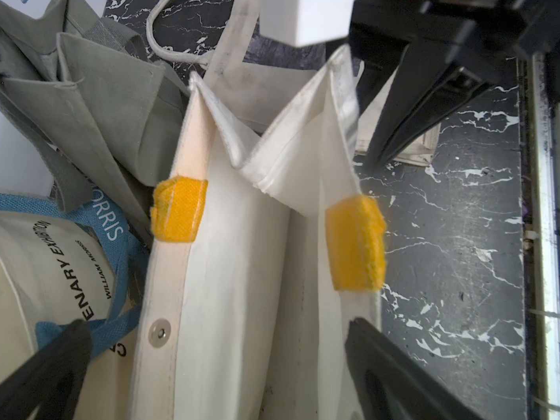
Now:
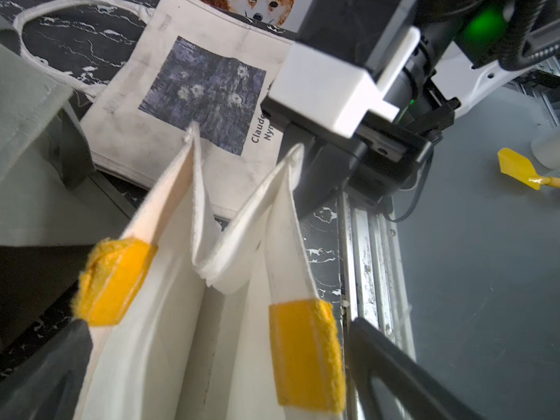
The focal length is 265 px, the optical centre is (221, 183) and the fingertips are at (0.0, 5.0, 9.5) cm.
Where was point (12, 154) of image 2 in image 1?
[141, 125]
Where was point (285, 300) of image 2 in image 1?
[335, 202]
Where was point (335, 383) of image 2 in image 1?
[372, 265]
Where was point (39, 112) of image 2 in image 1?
[150, 92]
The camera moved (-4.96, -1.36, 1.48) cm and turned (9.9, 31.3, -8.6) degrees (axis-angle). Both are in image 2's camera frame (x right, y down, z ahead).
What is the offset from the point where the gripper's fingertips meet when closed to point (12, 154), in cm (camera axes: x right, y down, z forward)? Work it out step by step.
Same point in image 1: (141, 125)
Lens distortion: small
Without the rotation = (141, 125) rotated by (-9.9, -31.3, 8.6) degrees = (-54, 130)
Parallax in x = -54 - 12 = -66 px
Pixels from centre = -54 - 221 = -275 px
Depth = (focal length × move right - pixels from centre × move ahead) / parallax = (265 × (-4.96) - (-275) × 1.48) / (-66) = (-1314.4 - (-407)) / (-66) = -907.4 / (-66) = 13.7 cm
Right of the camera = (x - centre x) × depth / focal length = (12 - 221) × 13.7 / 265 = -10.8 cm
Down from the camera = (y - centre y) × depth / focal length = (154 - 183) × 13.7 / 265 = -1.5 cm
Offset = (right, down, depth) - fingertips = (-10.8, -1.5, 13.7) - (0.0, 5.0, 9.5) = (-10.8, -6.5, 4.2) cm
Would closing now pinch that exact spot? no
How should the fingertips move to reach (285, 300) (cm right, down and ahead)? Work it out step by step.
Same point in image 1: (335, 202)
Lens distortion: small
Without the rotation = (335, 202) rotated by (-9.9, -31.3, 8.6) degrees = (177, 253)
Parallax in x = 177 - 285 = -108 px
Pixels from centre = 177 - 221 = -44 px
Depth = (focal length × move right - pixels from centre × move ahead) / parallax = (265 × (-4.96) - (-44) × 1.48) / (-108) = (-1314.4 - (-65.12)) / (-108) = -1249.28 / (-108) = 11.6 cm
Right of the camera ≈ 2.8 cm
Down from the camera ≈ 4.8 cm
Offset = (right, down, depth) - fingertips = (2.8, 4.8, 11.6) - (0.0, 5.0, 9.5) = (2.8, -0.2, 2.1) cm
Would closing now pinch that exact spot? no
